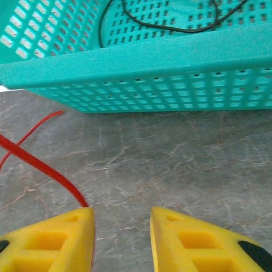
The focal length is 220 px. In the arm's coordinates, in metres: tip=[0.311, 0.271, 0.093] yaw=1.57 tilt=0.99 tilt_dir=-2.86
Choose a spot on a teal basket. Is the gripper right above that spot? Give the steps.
Teal basket: at (182, 85)
Going straight down, the gripper lands at: (164, 229)
Gap right in the picture ≈ 0.031 m
Gap up in the picture ≈ 0.073 m
Picture right, in the arm's axes = (cos(yaw), sin(yaw)) = (cos(1.57), sin(1.57)) = (0.001, 1.000)
Picture up, in the arm's axes = (-sin(yaw), cos(yaw)) = (-1.000, 0.001)
Move = gap right × picture right + gap up × picture up = 0.031 × (0.001, 1.000) + 0.073 × (-1.000, 0.001) = (-0.073, 0.031) m
Target = tip + move = (0.311, 0.271) + (-0.073, 0.031) = (0.238, 0.302) m
Distance to move = √((-0.073)² + 0.031²) = 0.079 m
Lined up (within 0.02 m)? 0.079 ≥ 0.02, so no
